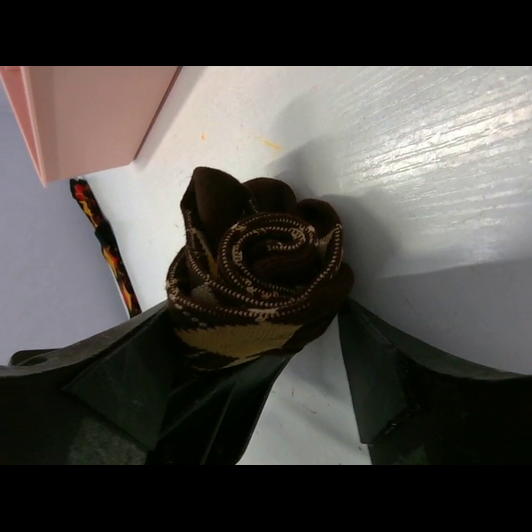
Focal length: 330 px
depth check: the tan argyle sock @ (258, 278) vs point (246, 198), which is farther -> The farther one is point (246, 198).
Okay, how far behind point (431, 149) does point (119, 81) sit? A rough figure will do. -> Looks like 0.09 m.
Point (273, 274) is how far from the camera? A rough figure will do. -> About 0.11 m from the camera.
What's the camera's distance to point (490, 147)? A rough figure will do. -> It's about 0.09 m away.
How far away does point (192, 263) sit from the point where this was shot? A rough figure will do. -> Approximately 0.12 m.
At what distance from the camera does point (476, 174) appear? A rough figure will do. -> I'd estimate 0.09 m.
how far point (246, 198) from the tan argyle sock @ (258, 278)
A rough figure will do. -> It's about 0.04 m.
